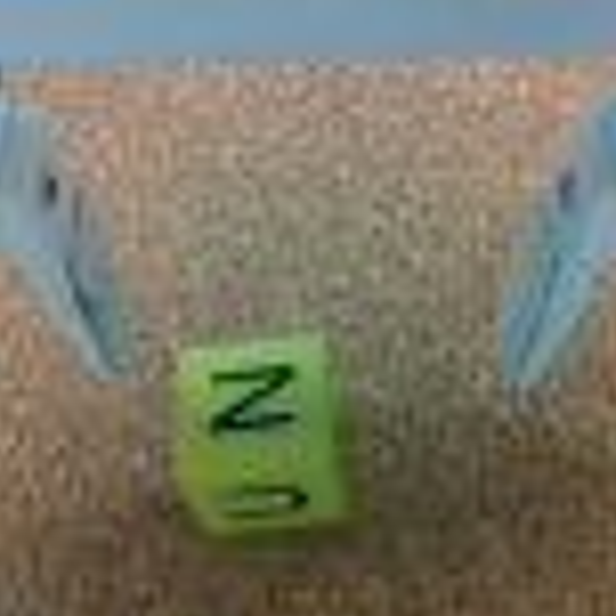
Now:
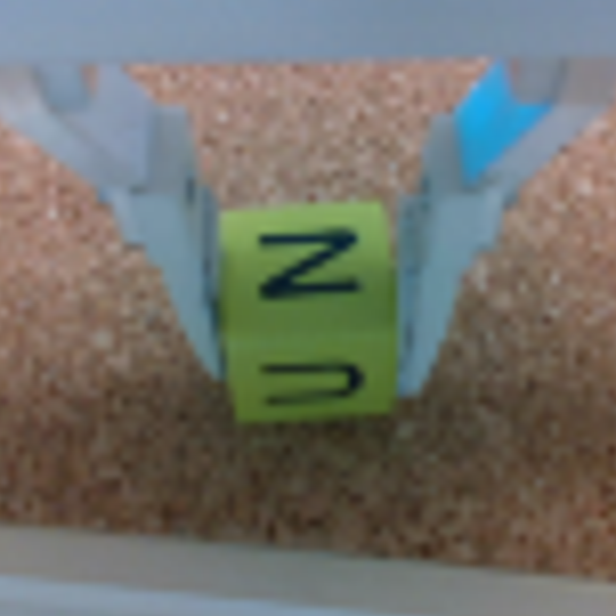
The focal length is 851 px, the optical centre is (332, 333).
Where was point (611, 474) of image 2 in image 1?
[602, 583]
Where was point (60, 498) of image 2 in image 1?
[104, 613]
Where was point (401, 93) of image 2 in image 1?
[411, 205]
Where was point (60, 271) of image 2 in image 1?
[107, 397]
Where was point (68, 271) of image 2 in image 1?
[113, 397]
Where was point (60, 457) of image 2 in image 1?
[104, 574]
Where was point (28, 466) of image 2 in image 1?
[77, 583]
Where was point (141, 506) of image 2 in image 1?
out of view
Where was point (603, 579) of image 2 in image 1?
out of view
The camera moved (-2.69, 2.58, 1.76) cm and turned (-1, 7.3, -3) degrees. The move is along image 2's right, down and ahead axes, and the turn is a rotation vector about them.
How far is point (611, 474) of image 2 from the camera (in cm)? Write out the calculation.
Same point in image 1: (602, 583)
Lens distortion: small
Without the rotation = (602, 583) rotated by (1, -7.3, 3) degrees = (473, 570)
Parallax in x = 473 − 611 = -138 px
Pixels from centre = 473 − 332 = 141 px
Depth = (focal length × move right − pixels from centre × move ahead) ÷ parallax = (851 × (-2.69) − 141 × 1.76) ÷ (-138) = (-2289.19 − 248.16) ÷ (-138) = -2537.35 ÷ (-138) = 18.4 cm
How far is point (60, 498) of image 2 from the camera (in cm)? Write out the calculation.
Same point in image 1: (104, 613)
Lens distortion: small
Without the rotation = (104, 613) rotated by (1, -7.3, 3) degrees = (-30, 593)
Parallax in y = 593 − 498 = 95 px
Pixels from centre = 593 − 333 = 260 px
Depth = (focal length × move down − pixels from centre × move ahead) ÷ parallax = (851 × 2.58 − 260 × 1.76) ÷ 95 = (2195.58 − 457.6) ÷ 95 = 1737.98 ÷ 95 = 18.3 cm
